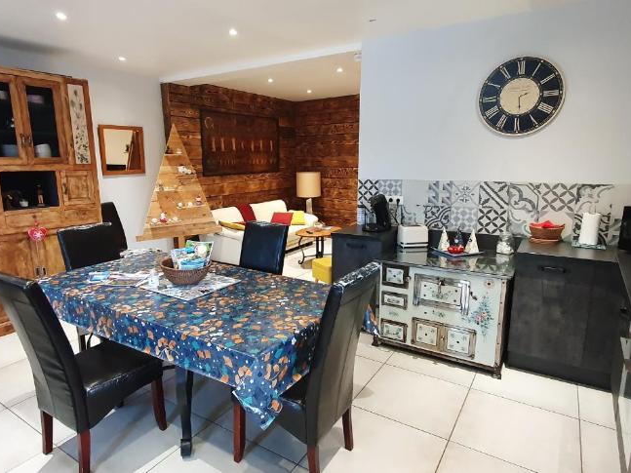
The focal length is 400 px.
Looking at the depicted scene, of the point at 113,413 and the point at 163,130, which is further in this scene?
the point at 163,130

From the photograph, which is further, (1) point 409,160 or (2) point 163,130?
(2) point 163,130

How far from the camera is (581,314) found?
2467 mm

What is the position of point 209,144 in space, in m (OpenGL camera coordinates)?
(-1.48, 1.28, -5.50)

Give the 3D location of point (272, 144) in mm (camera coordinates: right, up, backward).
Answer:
(-737, 1557, -6756)

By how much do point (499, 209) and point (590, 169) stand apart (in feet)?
1.98

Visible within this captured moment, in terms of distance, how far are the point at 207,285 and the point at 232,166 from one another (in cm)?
410

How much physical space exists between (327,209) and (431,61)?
423cm

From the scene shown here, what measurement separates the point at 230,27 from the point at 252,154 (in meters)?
3.30

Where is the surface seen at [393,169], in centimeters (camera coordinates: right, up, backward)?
(65, 57, -339)

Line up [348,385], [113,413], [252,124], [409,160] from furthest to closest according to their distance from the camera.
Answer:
[252,124]
[409,160]
[113,413]
[348,385]

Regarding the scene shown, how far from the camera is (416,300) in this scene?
111 inches

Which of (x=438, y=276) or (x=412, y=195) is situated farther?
(x=412, y=195)

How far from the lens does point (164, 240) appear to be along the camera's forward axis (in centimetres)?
511

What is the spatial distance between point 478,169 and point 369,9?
1.39 metres

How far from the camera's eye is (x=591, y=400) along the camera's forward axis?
242cm

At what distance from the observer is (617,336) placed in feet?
7.71

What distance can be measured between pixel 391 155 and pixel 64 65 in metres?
3.35

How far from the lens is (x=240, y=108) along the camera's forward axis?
5934 mm

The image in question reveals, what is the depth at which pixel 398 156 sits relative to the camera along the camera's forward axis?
11.0 ft

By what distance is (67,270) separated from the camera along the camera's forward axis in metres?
2.50

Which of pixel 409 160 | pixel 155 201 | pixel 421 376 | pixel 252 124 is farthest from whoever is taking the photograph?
pixel 252 124

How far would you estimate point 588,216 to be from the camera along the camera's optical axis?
2.72 meters
